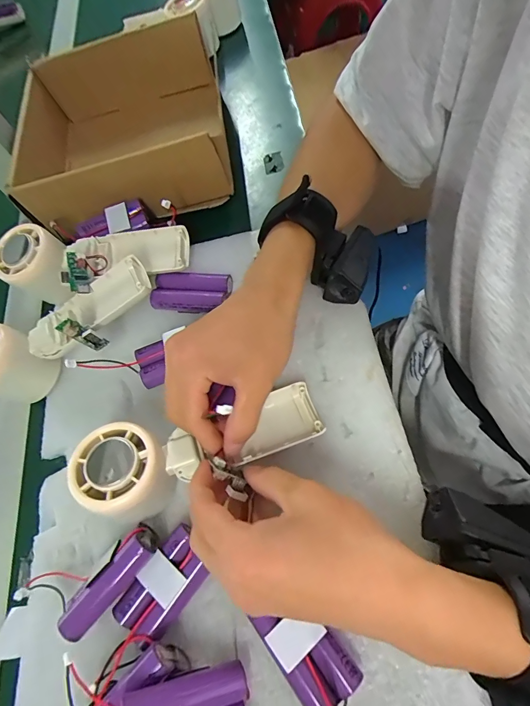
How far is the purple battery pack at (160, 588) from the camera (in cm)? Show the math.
Edges: (189, 528), (119, 623)
Actual size ≈ 7.6 cm
Size in pixels = √((189 − 119)² + (623 − 528)²) = 118 px
Focal length ≈ 380 px
Distance = focal length × actual size ÷ size in pixels = 380 × 7.6 ÷ 118 = 24.5 cm
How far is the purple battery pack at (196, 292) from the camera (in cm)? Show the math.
Edges: (152, 290), (229, 295)
Actual size ≈ 6.7 cm
Size in pixels = √((229 − 152)² + (295 − 290)²) = 77 px
Distance = focal length × actual size ÷ size in pixels = 380 × 6.7 ÷ 77 = 33.1 cm
